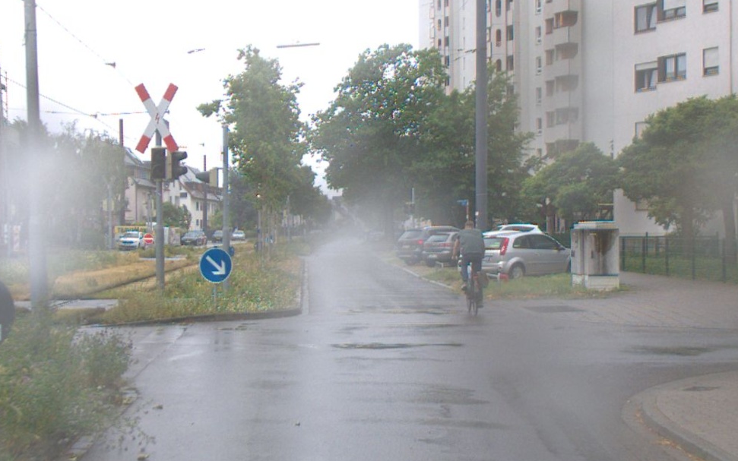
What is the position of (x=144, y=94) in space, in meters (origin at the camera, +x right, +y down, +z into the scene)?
(-4.16, -2.40, 22.62)

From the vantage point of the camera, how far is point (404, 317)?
22195mm

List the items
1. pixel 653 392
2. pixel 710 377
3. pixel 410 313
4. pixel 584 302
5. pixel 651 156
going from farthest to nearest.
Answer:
1. pixel 651 156
2. pixel 584 302
3. pixel 410 313
4. pixel 710 377
5. pixel 653 392

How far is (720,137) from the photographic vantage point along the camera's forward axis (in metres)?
31.6

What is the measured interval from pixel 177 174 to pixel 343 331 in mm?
4046

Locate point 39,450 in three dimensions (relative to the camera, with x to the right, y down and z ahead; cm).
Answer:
(-213, 136, 788)

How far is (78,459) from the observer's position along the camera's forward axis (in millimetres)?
8262

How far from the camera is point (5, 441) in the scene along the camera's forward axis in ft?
21.7

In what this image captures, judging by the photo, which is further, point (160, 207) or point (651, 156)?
point (651, 156)

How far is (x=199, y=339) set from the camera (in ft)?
73.1

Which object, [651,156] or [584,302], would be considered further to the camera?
[651,156]

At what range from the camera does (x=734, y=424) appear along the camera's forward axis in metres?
9.56

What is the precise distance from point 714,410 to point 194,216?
13.7 m

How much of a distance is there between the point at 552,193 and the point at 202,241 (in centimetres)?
4528

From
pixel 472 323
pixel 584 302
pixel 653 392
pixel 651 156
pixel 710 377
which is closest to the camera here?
pixel 653 392

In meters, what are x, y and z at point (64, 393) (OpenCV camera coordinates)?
(-2.20, 1.12, 8.81)

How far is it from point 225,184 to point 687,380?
11.4 m

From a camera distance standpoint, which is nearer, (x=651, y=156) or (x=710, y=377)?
(x=710, y=377)

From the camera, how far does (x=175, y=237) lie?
22100 mm

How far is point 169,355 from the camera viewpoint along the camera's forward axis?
22209 mm

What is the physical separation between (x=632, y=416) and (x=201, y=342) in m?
12.9

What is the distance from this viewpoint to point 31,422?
8.17 metres

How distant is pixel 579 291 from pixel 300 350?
32.0ft
